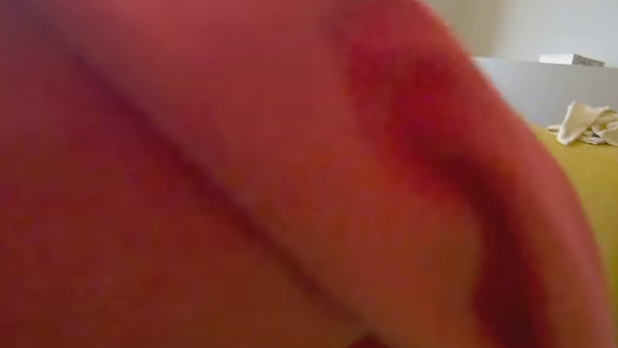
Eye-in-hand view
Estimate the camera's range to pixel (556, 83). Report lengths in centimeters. 122.6 cm.
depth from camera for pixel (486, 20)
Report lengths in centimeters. 191.4 cm.
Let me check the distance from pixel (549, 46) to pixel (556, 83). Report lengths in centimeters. 48.4 cm.
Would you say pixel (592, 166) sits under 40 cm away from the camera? Nope.
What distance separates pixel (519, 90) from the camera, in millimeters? 1348 mm.
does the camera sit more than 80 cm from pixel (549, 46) Yep.
